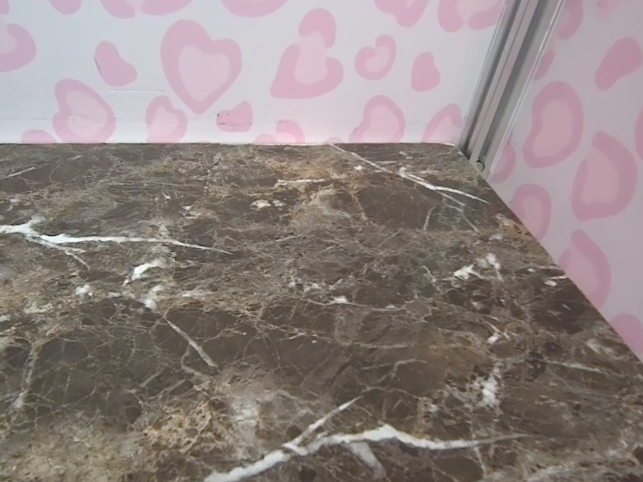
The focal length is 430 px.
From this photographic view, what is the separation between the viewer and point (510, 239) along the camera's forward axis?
35.0 centimetres

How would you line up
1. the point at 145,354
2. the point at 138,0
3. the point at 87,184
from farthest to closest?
1. the point at 138,0
2. the point at 87,184
3. the point at 145,354

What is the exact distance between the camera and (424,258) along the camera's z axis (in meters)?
0.32

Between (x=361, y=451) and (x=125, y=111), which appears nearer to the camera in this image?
(x=361, y=451)

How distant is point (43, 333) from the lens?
0.721ft

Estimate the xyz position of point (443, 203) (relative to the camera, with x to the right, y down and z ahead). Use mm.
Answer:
(101, -28, 377)

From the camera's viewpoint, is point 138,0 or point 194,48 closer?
point 138,0

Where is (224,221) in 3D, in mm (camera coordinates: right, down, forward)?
(-75, -13, 319)

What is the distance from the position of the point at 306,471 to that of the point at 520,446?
10.8 cm

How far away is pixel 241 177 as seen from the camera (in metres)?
0.37

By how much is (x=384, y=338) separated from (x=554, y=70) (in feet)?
1.02

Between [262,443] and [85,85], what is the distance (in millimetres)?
352

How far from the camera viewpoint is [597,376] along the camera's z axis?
0.26 meters

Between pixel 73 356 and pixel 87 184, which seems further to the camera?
pixel 87 184

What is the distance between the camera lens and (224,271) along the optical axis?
27.8cm

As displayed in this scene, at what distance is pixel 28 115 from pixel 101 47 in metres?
0.10

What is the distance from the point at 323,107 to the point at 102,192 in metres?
0.23

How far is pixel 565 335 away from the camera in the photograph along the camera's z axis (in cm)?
27.7

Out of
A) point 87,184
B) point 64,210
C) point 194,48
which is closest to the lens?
point 64,210

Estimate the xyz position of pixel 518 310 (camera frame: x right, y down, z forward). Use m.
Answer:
(0.126, 0.043, 0.289)

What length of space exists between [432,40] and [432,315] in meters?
0.28

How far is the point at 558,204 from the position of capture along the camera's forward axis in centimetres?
41.8

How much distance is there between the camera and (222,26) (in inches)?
15.30
